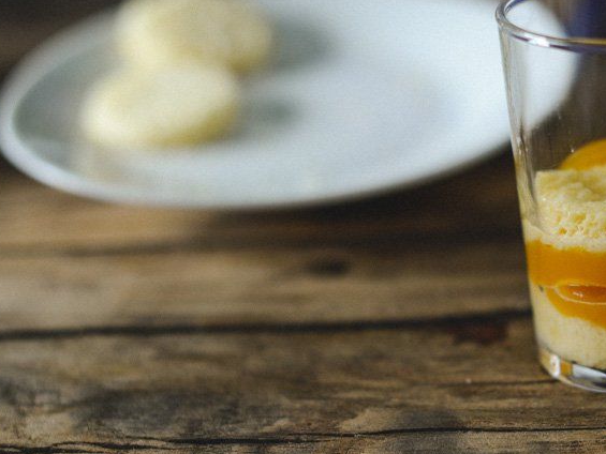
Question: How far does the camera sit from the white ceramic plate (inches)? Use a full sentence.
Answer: Seen from the camera, the white ceramic plate lies at a depth of 22.4 in.

